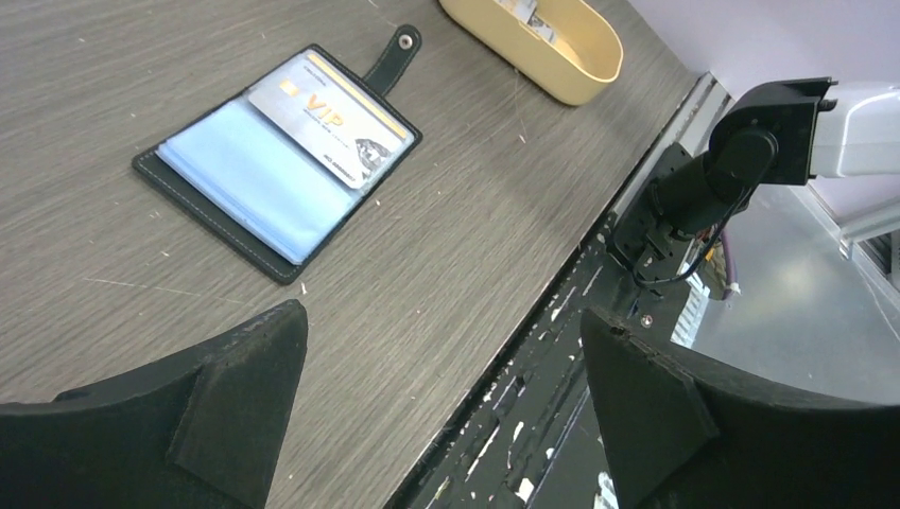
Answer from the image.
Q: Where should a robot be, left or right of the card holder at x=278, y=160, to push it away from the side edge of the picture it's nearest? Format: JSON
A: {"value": "left"}
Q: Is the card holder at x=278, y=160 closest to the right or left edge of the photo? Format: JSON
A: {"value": "left"}
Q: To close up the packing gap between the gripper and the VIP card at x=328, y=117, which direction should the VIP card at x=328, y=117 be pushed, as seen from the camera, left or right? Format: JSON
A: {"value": "right"}
